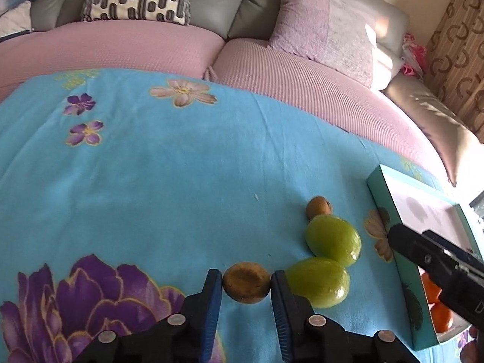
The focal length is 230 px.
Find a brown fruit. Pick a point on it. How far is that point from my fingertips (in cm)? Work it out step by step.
Where the fingertips would meet: at (243, 275), depth ≈ 13.1 cm
Brown fruit: at (247, 282), depth ≈ 11.8 cm
Ahead = object depth - fingertip depth = 11.8 - 13.1 = -1.3 cm
Right of the fingertips ≈ 0.2 cm
Down from the fingertips ≈ 0.0 cm
Straight-line distance = √(ahead² + right² + down²) = √((-1.3)² + 0.2² + 0.0²) = 1.3 cm
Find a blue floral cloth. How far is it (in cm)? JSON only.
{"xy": [91, 205], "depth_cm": 14.7}
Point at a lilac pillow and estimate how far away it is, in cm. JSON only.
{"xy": [318, 27], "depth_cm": 52.1}
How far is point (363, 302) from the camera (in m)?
0.173
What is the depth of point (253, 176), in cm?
21.7
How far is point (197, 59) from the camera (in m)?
0.408
